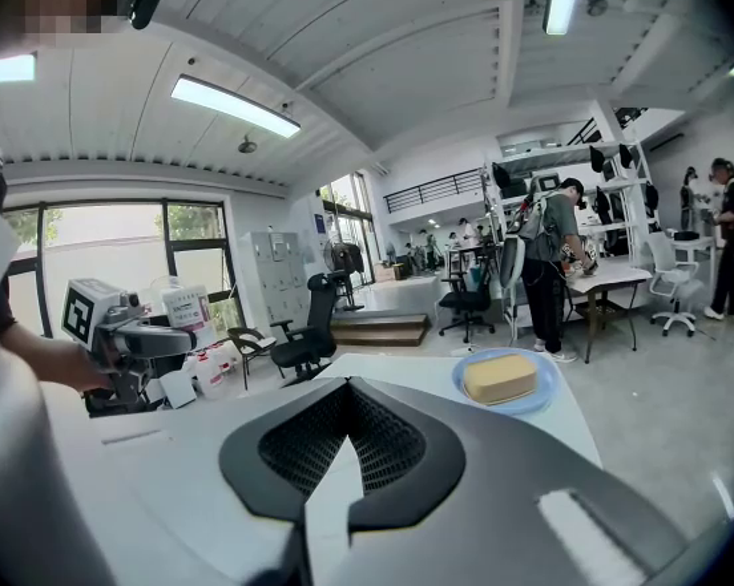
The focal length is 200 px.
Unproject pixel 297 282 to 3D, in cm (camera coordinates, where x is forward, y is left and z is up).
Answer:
(315.5, 114.0, 16.9)

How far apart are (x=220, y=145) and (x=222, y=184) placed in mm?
716

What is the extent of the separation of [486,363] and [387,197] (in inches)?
236.54

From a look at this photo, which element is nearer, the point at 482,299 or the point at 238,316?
the point at 482,299

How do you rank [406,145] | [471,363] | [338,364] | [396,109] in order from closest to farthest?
1. [471,363]
2. [338,364]
3. [396,109]
4. [406,145]

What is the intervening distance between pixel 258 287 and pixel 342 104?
99.83 inches

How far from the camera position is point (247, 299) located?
2.730 meters

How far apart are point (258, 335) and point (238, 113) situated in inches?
95.11

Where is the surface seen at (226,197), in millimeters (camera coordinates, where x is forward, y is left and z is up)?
(2509, 2182, 1482)

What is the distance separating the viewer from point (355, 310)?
12.188 feet

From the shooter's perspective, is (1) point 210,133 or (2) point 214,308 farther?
(2) point 214,308

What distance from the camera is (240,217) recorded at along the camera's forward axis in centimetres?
269.9

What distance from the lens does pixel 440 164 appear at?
17.063ft

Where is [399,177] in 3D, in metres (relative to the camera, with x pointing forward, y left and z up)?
(5.365, -1.000, 3.395)

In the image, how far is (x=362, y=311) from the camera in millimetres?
3503

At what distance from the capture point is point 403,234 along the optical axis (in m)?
5.910

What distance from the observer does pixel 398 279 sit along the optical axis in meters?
5.518

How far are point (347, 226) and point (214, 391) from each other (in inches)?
181.14

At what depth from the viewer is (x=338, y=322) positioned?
3356 mm

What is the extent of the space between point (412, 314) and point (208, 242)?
10.960 ft

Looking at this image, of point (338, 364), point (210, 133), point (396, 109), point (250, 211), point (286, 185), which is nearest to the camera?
point (338, 364)

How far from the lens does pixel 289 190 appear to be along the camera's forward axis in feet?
11.335
